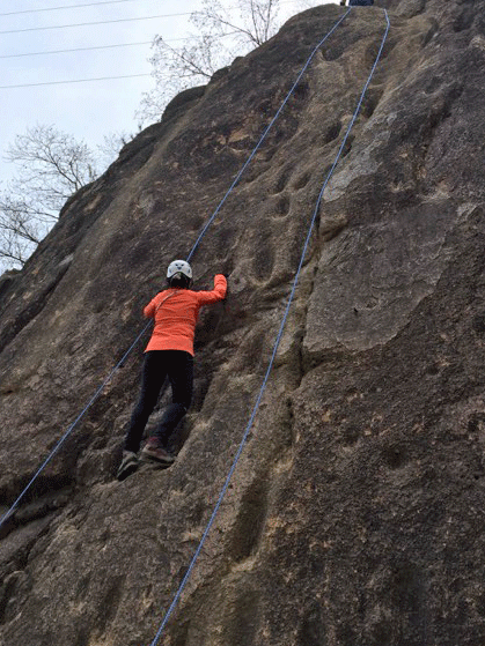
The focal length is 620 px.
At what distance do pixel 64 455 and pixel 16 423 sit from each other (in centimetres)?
92

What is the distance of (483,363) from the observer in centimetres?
415

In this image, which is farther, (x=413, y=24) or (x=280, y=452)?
(x=413, y=24)

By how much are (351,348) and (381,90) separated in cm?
427

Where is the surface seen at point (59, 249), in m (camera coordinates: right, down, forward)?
(-2.67, -1.08, 9.03)

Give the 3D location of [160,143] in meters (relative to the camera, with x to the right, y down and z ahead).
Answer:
(-1.26, -2.76, 9.49)

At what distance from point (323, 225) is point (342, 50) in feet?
13.9

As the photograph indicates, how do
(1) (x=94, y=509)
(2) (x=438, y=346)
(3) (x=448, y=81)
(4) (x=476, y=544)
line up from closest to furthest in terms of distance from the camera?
(4) (x=476, y=544) → (2) (x=438, y=346) → (1) (x=94, y=509) → (3) (x=448, y=81)

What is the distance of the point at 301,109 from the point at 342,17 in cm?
235

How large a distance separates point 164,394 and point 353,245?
7.32ft

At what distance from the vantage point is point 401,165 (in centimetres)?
572

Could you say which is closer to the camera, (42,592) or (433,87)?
(42,592)

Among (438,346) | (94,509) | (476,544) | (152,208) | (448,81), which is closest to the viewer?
(476,544)

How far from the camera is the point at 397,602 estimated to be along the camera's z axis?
11.5 ft

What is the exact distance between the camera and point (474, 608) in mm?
3289

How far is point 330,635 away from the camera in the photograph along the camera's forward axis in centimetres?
353

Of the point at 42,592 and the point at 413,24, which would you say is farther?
the point at 413,24

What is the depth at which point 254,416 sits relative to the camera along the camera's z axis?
483 cm

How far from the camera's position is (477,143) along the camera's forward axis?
5.39m

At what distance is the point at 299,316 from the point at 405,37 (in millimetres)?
5147

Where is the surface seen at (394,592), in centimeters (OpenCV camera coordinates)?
(85, 152, 353)

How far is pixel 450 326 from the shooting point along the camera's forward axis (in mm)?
4429

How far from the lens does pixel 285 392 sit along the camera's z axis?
16.0ft
